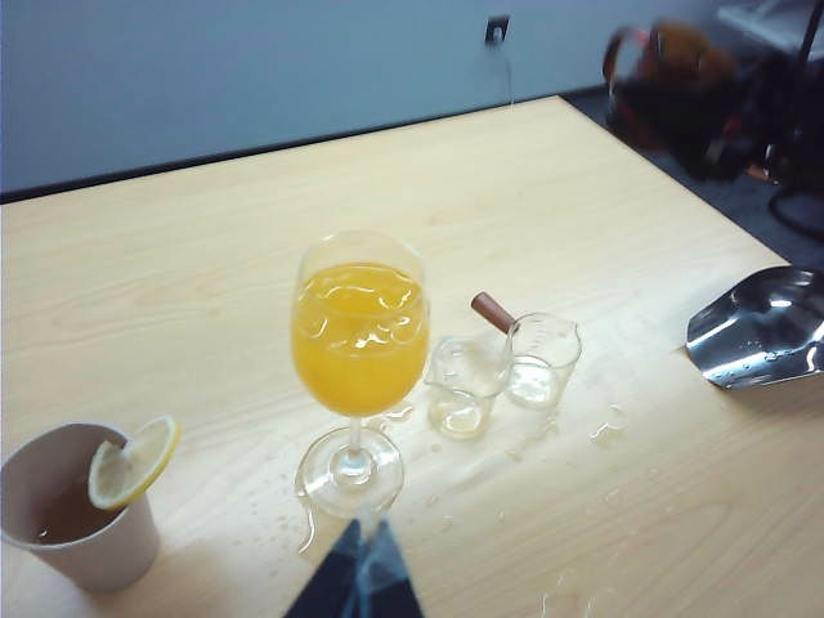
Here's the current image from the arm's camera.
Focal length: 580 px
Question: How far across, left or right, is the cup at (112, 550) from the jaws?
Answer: 161 mm to the left, roughly.

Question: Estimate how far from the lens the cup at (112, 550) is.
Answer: Depth: 319 mm.

